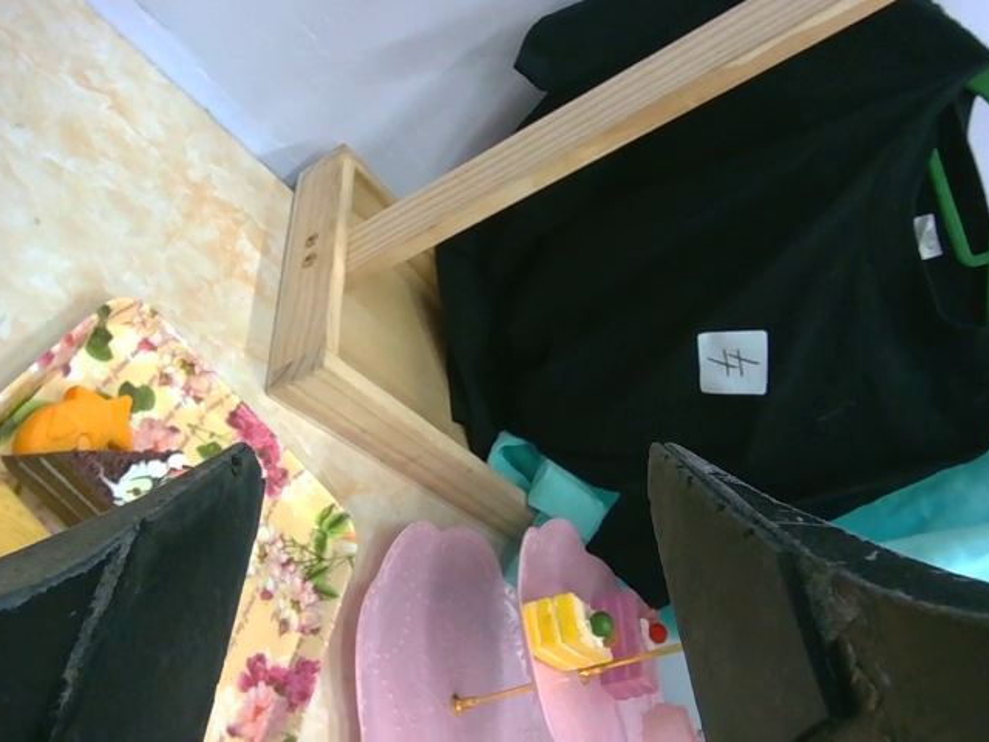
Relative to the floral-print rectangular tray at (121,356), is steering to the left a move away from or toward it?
toward
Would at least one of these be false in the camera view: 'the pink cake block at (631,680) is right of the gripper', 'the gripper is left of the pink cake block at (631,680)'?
no
